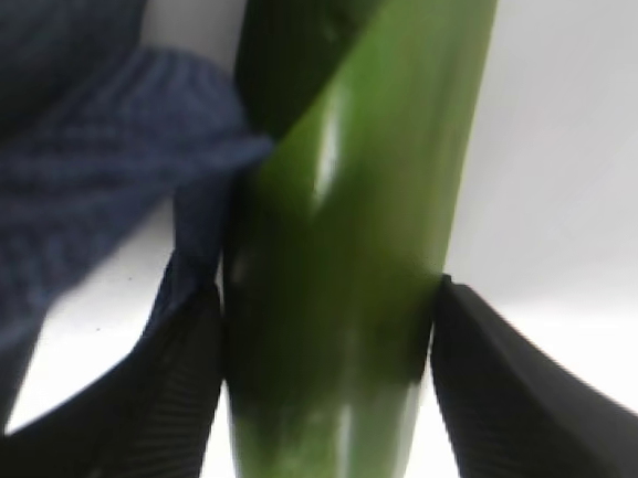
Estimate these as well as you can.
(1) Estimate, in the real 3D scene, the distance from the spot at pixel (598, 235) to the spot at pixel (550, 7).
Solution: 0.051 m
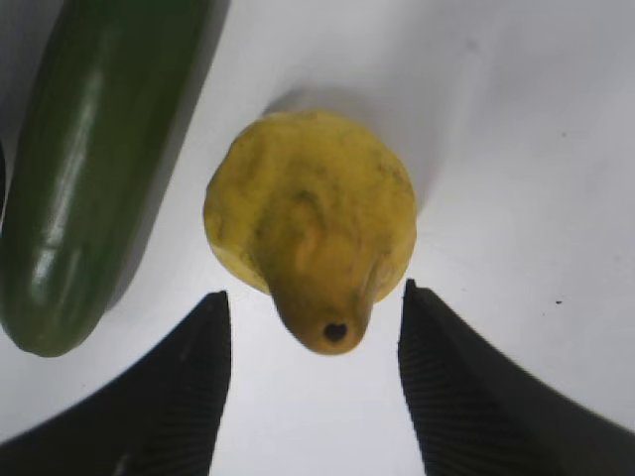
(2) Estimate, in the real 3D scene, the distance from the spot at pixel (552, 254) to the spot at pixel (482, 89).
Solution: 0.074 m
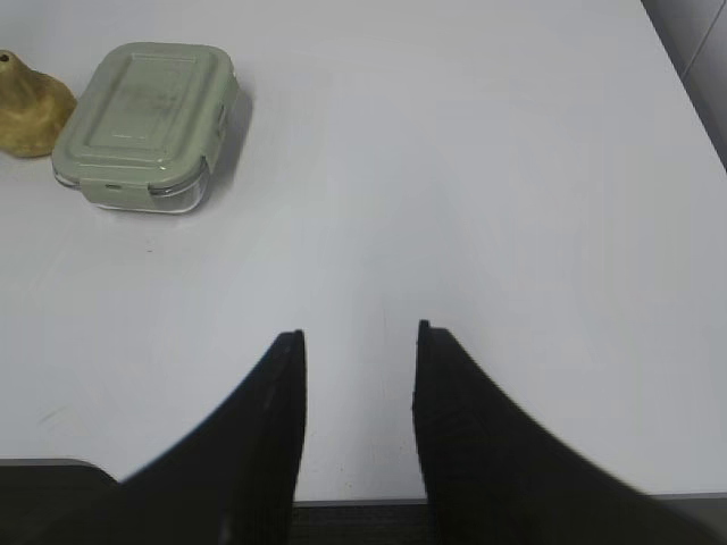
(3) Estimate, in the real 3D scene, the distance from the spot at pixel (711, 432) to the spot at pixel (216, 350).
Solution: 0.299 m
